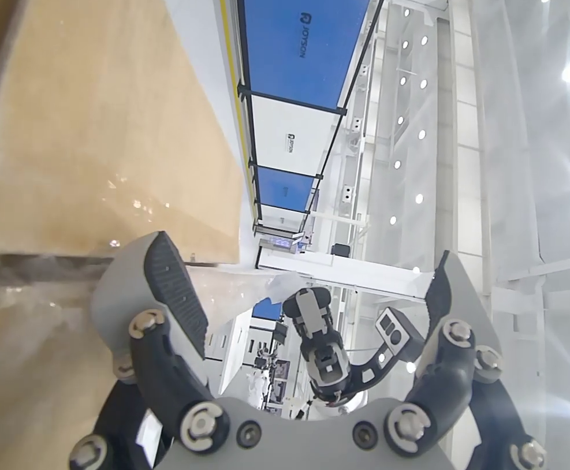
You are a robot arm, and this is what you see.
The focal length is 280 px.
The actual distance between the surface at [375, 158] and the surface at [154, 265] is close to 29.9 ft.
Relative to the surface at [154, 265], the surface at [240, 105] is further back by 9.8 ft.
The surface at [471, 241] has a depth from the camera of 21.5 ft.
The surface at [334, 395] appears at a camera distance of 1.1 ft.
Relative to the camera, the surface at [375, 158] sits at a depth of 27.6 ft.
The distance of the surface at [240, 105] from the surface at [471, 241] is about 21.1 ft.
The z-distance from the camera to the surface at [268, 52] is 8.2 ft.
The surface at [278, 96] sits 9.7 ft from the camera.
